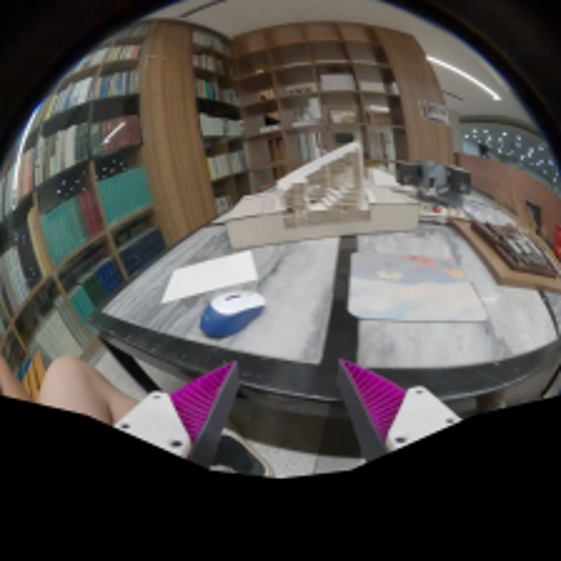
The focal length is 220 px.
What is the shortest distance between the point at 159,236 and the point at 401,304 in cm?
161.1

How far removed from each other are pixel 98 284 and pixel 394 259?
1.399 meters

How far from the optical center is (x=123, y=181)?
3.442 feet

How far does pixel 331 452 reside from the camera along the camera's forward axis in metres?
0.451

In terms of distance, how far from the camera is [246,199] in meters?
0.766

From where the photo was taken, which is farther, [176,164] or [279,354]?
[176,164]

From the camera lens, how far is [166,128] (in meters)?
1.290

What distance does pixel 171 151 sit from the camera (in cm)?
142.0

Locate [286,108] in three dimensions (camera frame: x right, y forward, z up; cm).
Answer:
(8.7, 253.6, 256.6)

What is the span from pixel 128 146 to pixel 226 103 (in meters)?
1.733

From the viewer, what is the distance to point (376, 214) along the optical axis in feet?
1.751

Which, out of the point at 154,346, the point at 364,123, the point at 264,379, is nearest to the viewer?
the point at 264,379

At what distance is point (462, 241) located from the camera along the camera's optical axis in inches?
18.47

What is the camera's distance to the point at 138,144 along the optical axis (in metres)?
1.078

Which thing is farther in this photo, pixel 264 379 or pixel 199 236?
pixel 199 236

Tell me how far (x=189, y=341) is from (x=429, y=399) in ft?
1.033

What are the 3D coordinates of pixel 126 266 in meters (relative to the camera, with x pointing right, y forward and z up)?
(-0.993, 1.151, 0.085)

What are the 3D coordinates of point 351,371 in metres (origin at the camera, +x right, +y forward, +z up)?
(0.048, 0.133, -0.062)

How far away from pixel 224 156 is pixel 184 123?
0.757m

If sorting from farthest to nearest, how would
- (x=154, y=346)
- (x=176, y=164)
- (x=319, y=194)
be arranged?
(x=176, y=164)
(x=319, y=194)
(x=154, y=346)

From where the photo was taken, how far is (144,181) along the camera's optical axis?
1.222 meters

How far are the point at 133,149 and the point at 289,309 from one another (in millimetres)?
1715
